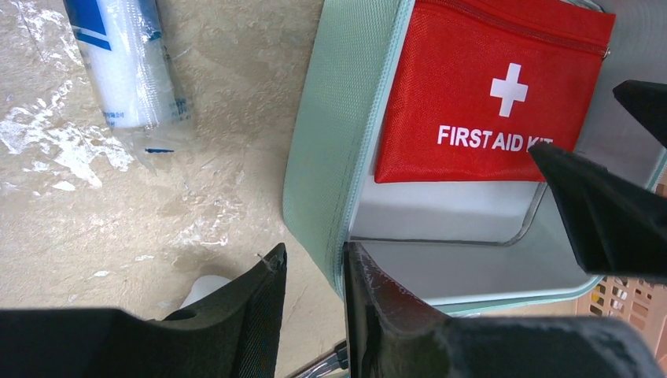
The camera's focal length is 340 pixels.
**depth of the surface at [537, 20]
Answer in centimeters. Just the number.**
22.7

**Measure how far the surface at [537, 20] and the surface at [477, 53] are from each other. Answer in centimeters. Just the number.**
5.6

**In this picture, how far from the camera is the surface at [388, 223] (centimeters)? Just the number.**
24.9

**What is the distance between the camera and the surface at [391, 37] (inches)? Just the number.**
4.9

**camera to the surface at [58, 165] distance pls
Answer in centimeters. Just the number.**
16.2

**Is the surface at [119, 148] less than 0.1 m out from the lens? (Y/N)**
N

